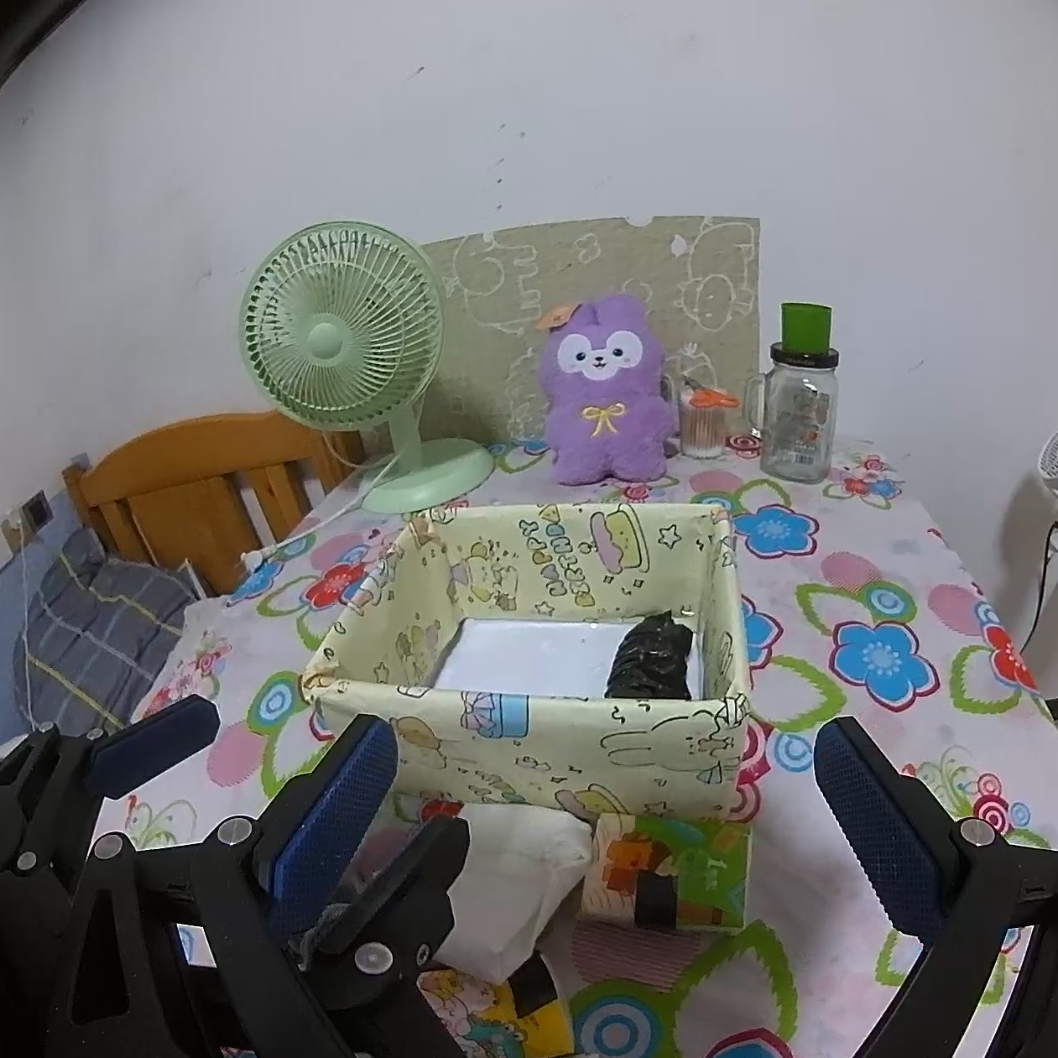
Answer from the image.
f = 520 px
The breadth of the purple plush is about 0.13 m.
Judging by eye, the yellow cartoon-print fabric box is 0.19 m from the camera.
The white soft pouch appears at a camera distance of 0.18 m.
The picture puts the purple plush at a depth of 0.51 m.
